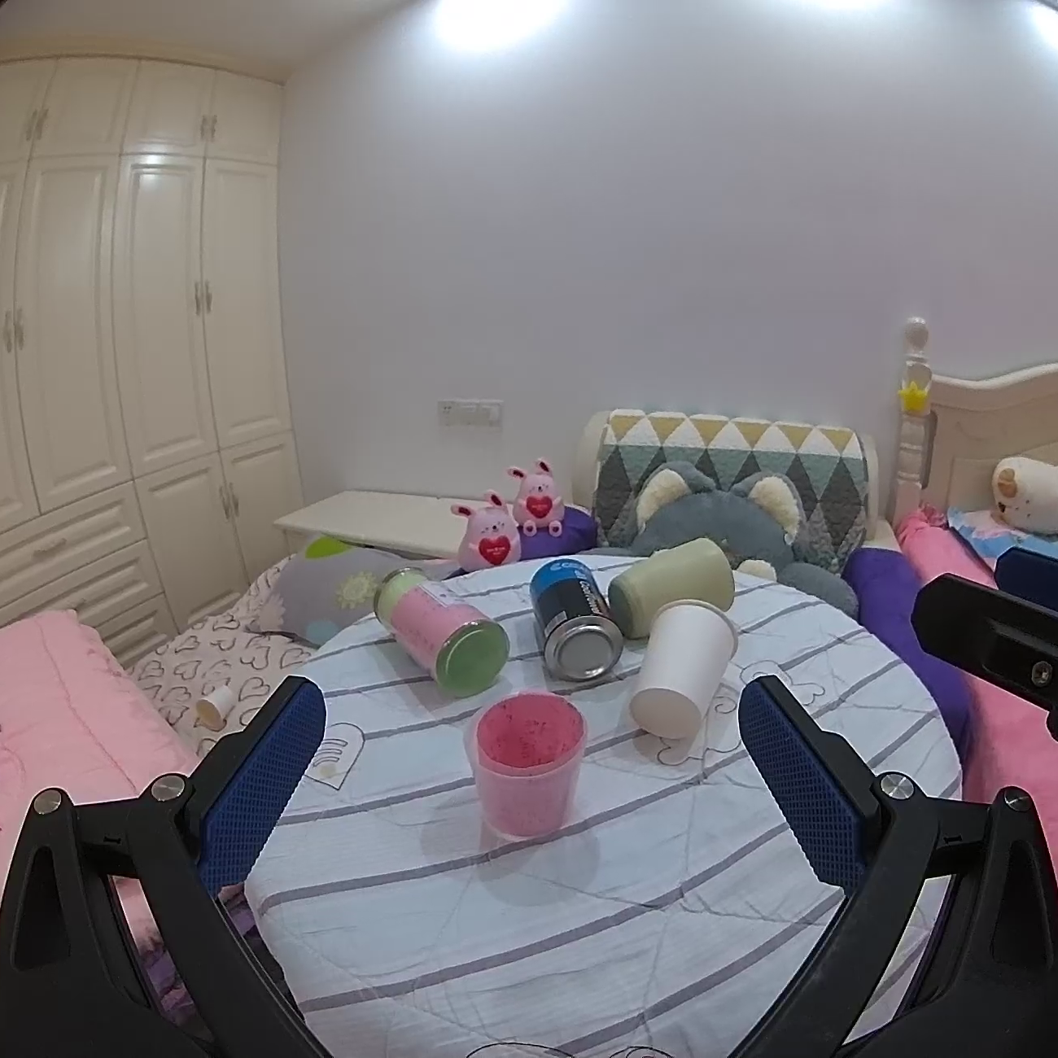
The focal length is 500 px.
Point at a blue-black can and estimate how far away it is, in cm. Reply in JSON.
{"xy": [582, 640], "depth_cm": 39.1}
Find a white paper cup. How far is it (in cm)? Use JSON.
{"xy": [695, 640], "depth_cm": 34.5}
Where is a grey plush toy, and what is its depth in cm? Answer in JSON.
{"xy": [758, 519], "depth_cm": 97.2}
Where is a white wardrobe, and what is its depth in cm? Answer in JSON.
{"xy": [130, 501], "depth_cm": 139.1}
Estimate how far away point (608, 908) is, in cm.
20.7
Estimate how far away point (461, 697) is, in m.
0.391
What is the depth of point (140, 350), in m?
1.325
